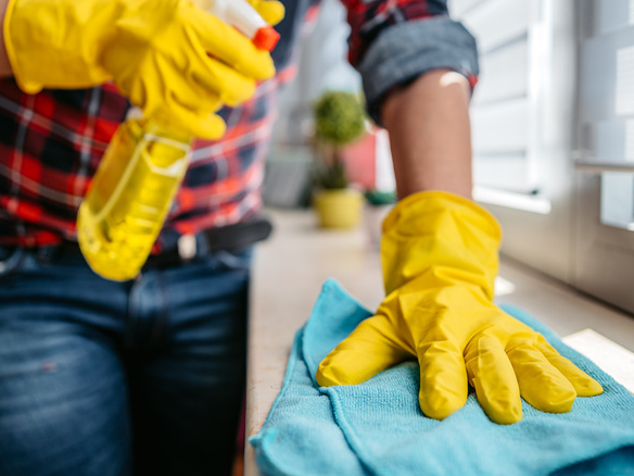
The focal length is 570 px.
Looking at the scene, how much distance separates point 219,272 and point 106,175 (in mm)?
309

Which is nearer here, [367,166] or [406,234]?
[406,234]

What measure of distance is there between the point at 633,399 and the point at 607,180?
0.44m

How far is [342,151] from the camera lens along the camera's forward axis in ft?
7.33

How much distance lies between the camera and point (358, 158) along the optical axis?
2.49 metres

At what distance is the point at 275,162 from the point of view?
8.68 feet

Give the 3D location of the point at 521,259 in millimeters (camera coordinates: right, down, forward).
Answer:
(391, 40, 1093)

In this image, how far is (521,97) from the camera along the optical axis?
3.62ft

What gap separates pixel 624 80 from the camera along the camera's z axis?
2.42ft

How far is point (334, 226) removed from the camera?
1913 millimetres

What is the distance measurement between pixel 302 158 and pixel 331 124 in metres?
0.57

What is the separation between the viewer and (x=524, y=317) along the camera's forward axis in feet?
2.12

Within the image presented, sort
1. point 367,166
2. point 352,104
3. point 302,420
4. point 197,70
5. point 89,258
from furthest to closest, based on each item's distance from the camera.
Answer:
1. point 367,166
2. point 352,104
3. point 89,258
4. point 197,70
5. point 302,420

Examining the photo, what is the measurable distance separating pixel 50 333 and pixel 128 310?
12cm

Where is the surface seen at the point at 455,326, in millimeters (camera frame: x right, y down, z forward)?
(132, 84, 544)

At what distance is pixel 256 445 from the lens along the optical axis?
416 mm

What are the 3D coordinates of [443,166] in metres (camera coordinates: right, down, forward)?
(0.16, -0.09, 0.71)

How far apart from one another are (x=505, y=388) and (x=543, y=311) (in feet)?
1.29

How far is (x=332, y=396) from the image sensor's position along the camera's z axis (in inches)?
18.5

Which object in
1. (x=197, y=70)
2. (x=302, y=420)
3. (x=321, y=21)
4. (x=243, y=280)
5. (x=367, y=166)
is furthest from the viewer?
(x=321, y=21)

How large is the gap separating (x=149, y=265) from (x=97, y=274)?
81mm

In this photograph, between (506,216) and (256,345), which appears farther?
(506,216)

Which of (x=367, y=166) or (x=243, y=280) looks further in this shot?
(x=367, y=166)
